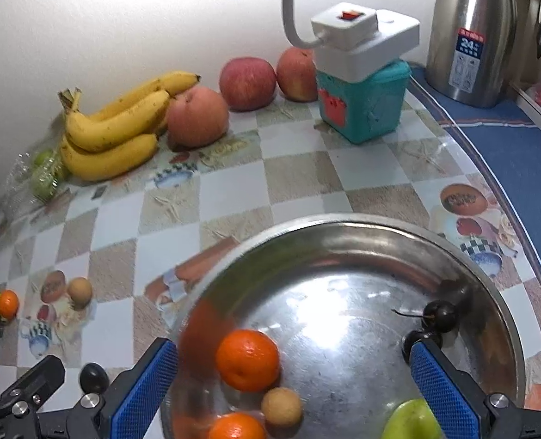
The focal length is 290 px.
[request] point x=513, y=228 or point x=67, y=179 nearer to camera
Use a full sentence.
[reply] From the camera's viewpoint, the closer of point x=513, y=228 and point x=67, y=179 is point x=513, y=228.
[request] Please report the distance between the lens and point x=265, y=414. I need it in millimeters. Roughly is fine. Use a full sentence.
[reply] The estimated depth of point x=265, y=414 from the camera is 139mm.
[request] Pick the farther one: point x=289, y=171 or point x=155, y=91. Use a full sentence.
[reply] In terms of distance to the camera, between point x=289, y=171 and point x=155, y=91 the larger belongs to point x=155, y=91.
[request] How far away does point x=214, y=349 sit from the point where this was shot, in millimeters? Roughly is fine. Use a full sentence.
[reply] Point x=214, y=349 appears at a camera distance of 178mm.
[request] Point x=265, y=414 from point x=155, y=91, distance, in millimeters? Roughly is fine. Use a full sentence.
[reply] A straight line from point x=265, y=414 to point x=155, y=91 would be 370mm long.
[request] From the camera, how far is point x=375, y=290, in millimeters? Roughly is fine. Use a full sentence.
[reply] Measured from the camera, point x=375, y=290 is 190mm away.
